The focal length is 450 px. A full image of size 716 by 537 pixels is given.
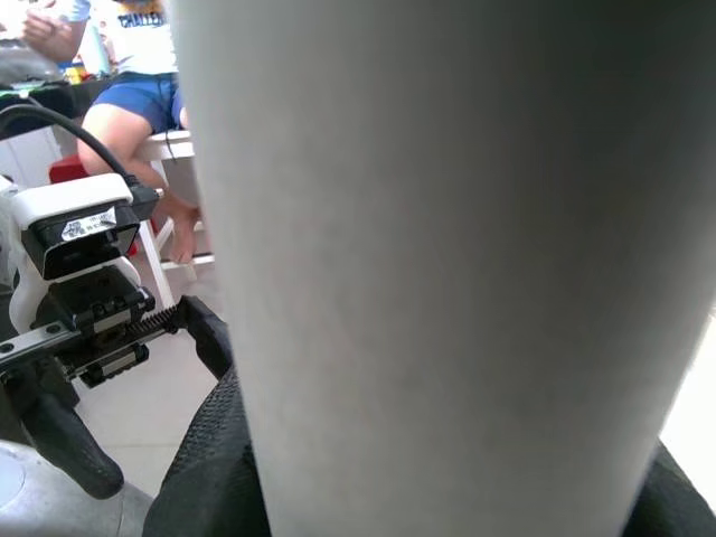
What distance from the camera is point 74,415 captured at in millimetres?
223

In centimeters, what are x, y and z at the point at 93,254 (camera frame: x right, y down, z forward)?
(-12.9, -0.5, 21.6)

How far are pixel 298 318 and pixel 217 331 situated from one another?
20.6 centimetres

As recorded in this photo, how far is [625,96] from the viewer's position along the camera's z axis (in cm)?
3.9

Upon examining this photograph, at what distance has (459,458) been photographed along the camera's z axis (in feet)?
0.179

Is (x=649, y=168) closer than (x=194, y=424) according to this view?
Yes

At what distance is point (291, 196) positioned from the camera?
0.153ft

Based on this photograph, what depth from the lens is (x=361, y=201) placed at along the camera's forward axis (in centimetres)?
4.4

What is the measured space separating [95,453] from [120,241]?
103mm

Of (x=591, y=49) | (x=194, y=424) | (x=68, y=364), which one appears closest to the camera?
(x=591, y=49)

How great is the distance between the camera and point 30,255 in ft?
0.665

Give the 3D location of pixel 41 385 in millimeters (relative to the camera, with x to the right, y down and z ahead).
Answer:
(-156, 59, 219)

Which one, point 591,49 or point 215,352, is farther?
point 215,352

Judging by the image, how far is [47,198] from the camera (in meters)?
0.200

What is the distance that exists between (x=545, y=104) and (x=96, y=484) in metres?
0.247

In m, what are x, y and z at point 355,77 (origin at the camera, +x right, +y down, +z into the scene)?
(-0.001, -0.017, 0.040)

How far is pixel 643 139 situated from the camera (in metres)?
0.041

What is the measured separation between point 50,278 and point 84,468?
0.090 meters

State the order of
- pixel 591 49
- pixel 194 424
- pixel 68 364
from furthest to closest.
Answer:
pixel 68 364 → pixel 194 424 → pixel 591 49

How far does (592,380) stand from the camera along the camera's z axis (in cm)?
5.1

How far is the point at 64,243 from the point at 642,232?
0.721ft

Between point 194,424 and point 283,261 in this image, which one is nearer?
point 283,261

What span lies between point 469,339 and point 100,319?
0.220 m
